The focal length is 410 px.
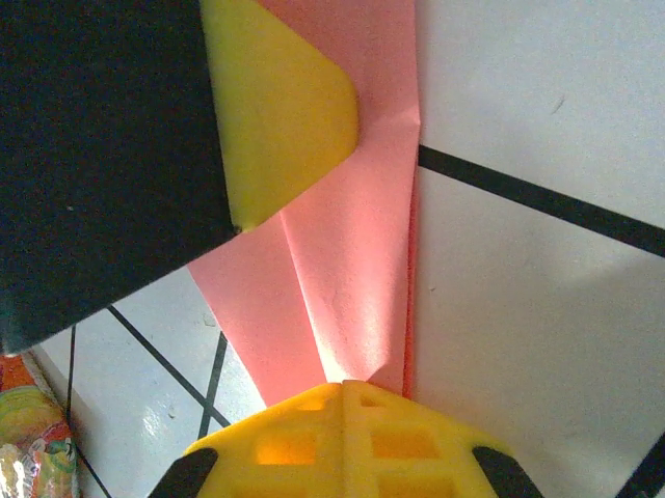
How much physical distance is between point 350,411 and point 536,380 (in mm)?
35

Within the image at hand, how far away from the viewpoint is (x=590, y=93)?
64 millimetres

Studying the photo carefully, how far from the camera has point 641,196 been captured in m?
0.06

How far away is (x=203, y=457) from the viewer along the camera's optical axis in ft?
0.20

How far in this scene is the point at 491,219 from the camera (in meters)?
0.08

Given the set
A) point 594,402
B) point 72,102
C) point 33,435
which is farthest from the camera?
point 33,435

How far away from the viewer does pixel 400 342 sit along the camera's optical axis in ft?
0.29

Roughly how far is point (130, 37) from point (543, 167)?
0.214ft

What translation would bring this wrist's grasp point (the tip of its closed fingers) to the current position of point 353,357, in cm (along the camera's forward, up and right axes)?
(0.3, 1.0, 0.3)

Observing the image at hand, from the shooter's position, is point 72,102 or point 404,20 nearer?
point 72,102

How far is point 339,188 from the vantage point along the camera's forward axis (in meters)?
0.09

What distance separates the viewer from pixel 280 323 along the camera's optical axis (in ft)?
0.37

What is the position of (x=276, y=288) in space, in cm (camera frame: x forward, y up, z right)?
(11.1, -1.0, -1.5)

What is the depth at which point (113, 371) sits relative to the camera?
178 millimetres

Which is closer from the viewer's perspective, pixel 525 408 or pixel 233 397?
pixel 525 408

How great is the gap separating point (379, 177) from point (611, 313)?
0.05 metres

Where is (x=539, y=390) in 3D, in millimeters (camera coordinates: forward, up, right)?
(75, -25, 38)

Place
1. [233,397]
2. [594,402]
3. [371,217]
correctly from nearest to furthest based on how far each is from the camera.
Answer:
1. [594,402]
2. [371,217]
3. [233,397]

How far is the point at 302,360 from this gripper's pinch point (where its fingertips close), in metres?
0.02

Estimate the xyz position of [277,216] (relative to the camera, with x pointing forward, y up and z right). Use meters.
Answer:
(0.107, 0.010, -0.014)

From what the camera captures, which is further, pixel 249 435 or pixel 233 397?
pixel 233 397

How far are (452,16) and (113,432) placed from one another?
208 mm

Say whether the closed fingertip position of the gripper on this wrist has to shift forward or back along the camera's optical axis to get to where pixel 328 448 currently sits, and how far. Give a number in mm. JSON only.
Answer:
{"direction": "back", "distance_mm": 30}

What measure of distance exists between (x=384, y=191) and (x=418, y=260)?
0.02 meters

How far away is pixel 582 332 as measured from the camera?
69 mm

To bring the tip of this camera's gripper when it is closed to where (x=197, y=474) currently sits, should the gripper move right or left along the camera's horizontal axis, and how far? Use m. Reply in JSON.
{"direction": "left", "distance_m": 0.021}
